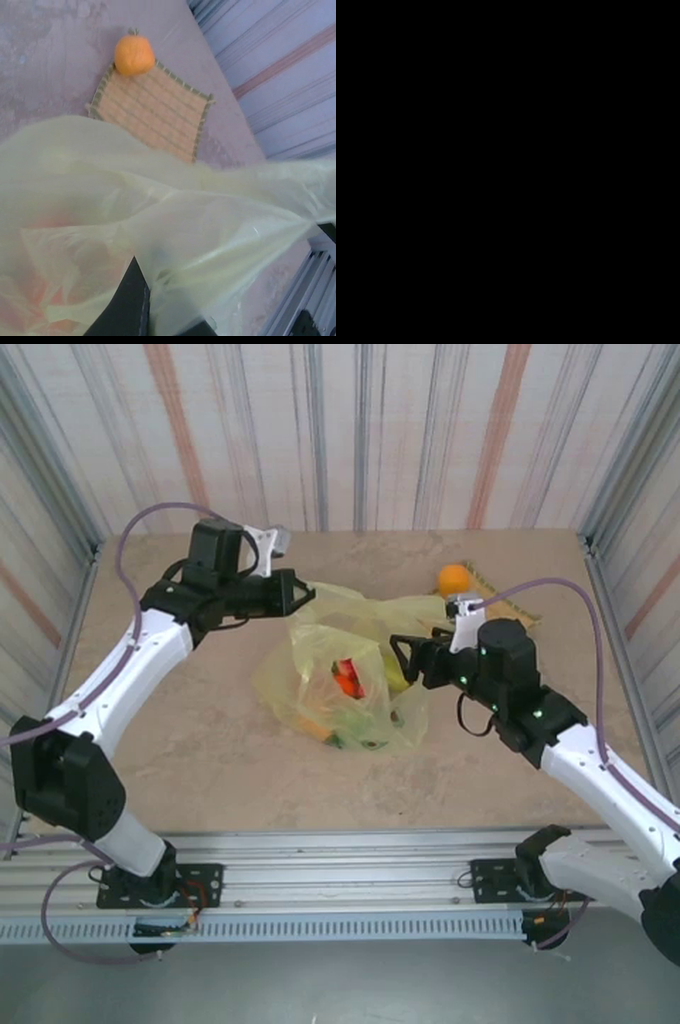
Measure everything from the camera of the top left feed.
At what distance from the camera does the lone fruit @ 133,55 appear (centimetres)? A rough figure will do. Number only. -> 42
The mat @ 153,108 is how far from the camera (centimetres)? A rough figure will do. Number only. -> 48
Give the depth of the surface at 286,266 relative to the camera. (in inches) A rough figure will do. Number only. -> 23
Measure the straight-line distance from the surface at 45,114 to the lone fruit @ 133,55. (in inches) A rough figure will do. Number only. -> 6
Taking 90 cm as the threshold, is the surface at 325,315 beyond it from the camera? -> no
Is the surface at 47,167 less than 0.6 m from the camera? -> yes
